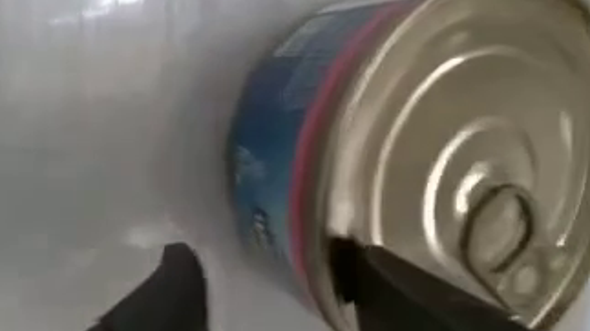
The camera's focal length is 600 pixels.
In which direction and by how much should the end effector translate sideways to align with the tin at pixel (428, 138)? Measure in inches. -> Right by 1.0 in.
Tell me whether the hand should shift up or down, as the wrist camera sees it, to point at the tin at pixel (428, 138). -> Up.
